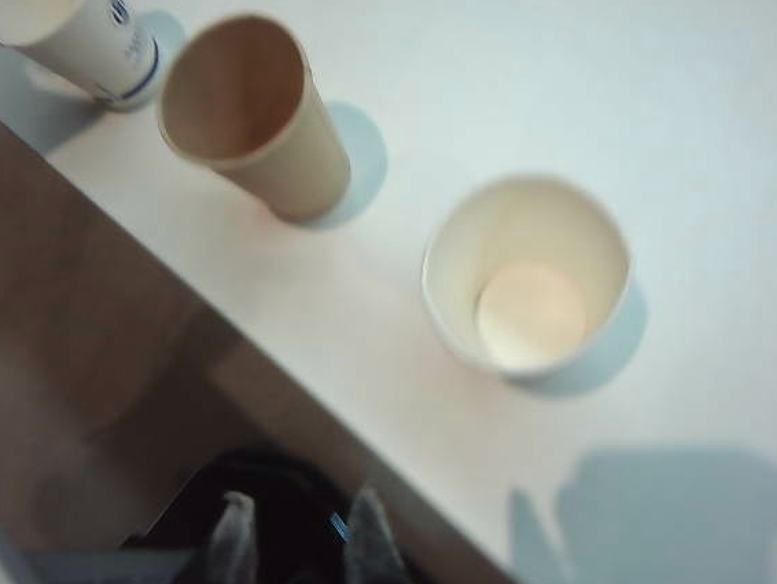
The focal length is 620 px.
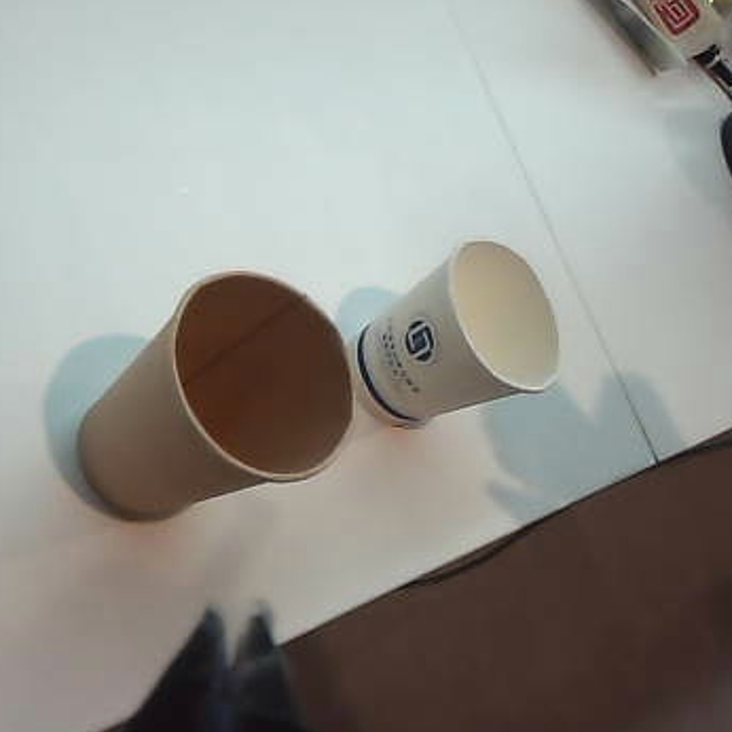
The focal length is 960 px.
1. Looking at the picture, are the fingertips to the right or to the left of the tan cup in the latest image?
right
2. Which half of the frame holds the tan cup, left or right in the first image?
left
